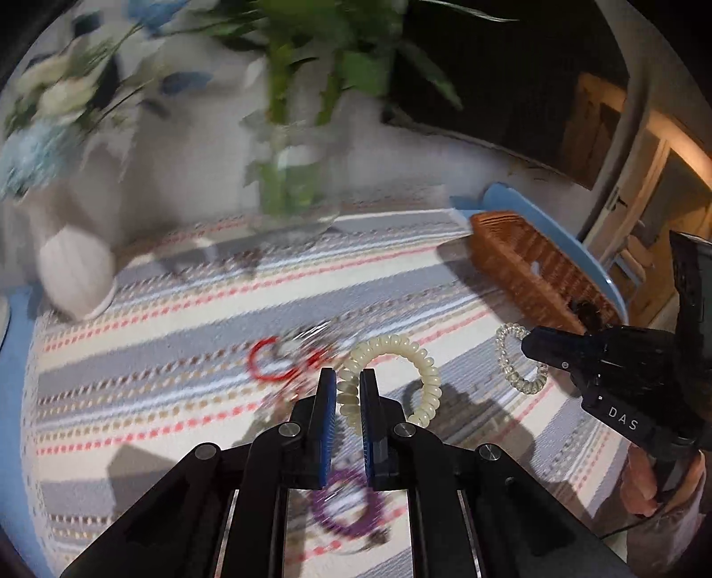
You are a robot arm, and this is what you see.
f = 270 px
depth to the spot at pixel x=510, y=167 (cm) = 55
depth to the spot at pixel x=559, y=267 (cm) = 37
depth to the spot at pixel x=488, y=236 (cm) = 31
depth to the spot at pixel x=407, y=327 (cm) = 28
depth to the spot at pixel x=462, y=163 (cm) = 48
